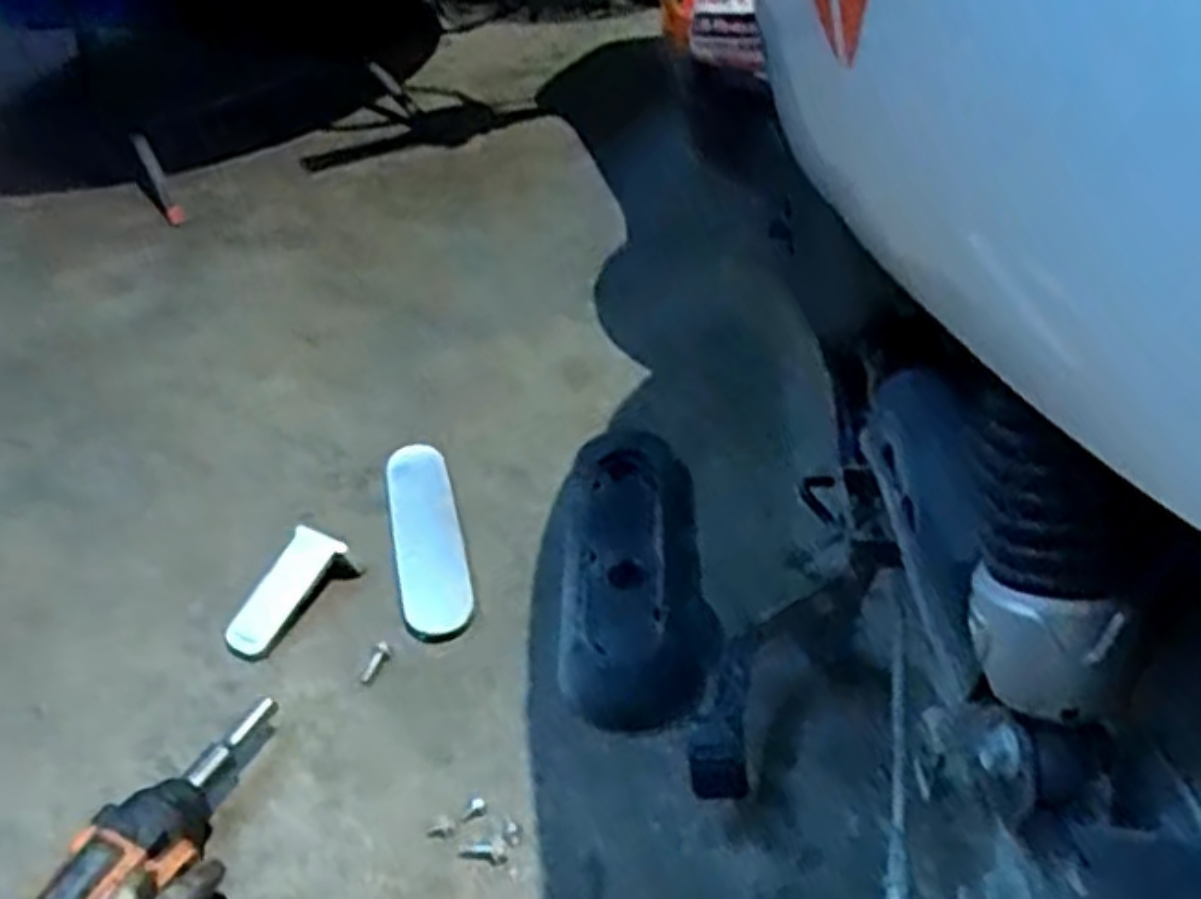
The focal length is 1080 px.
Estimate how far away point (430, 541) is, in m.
0.88
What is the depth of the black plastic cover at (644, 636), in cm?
82.2
